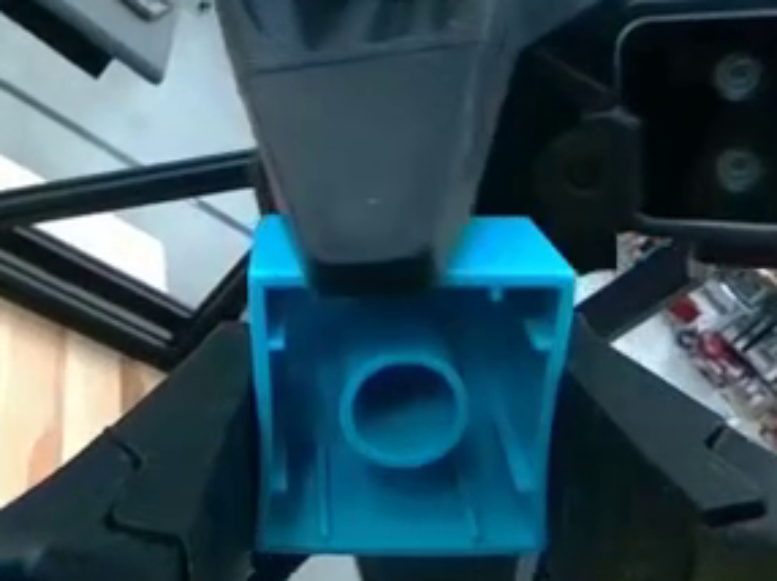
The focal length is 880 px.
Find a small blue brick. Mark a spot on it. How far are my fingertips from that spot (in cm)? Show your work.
Where the fingertips would meet: pixel (379, 355), depth ~ 11.0 cm
Small blue brick: pixel (403, 381), depth ~ 9.4 cm
Forward = object depth - fingertip depth = 9.4 - 11.0 = -1.6 cm
Right of the fingertips ~ 0.1 cm
Down from the fingertips ~ 0.0 cm
Total distance = sqrt(forward**2 + right**2 + down**2) = sqrt((-1.6)**2 + 0.1**2 + 0.0**2) = 1.6 cm
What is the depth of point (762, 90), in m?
0.158
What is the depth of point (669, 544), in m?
0.064
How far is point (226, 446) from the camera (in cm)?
7.6
